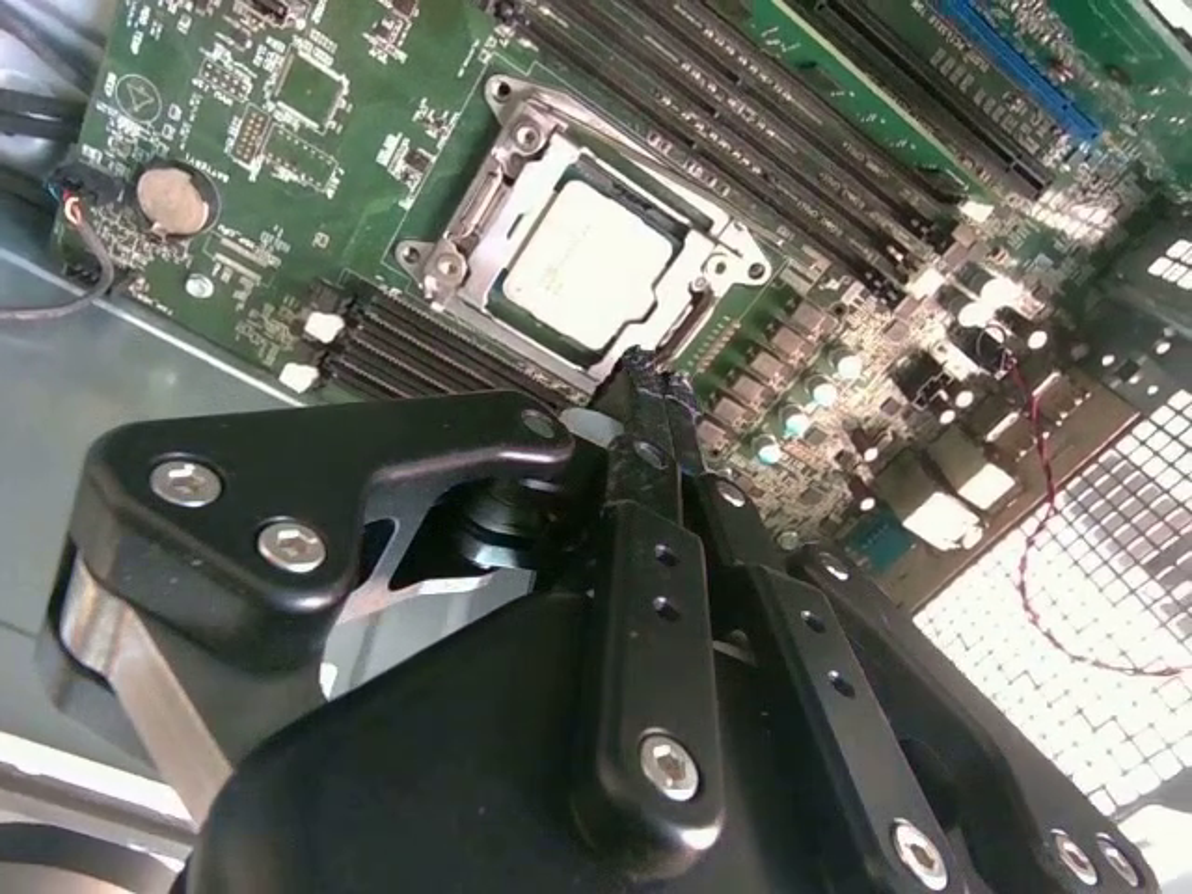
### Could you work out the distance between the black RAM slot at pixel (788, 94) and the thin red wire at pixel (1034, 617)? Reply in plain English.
distance from the black RAM slot at pixel (788, 94) to the thin red wire at pixel (1034, 617) is roughly 0.172 meters

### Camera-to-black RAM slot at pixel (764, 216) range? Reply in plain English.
The camera is separated from the black RAM slot at pixel (764, 216) by 0.227 meters.

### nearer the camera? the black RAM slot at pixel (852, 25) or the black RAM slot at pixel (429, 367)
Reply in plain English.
In the depth comparison of the black RAM slot at pixel (852, 25) and the black RAM slot at pixel (429, 367), the closer one is the black RAM slot at pixel (852, 25).

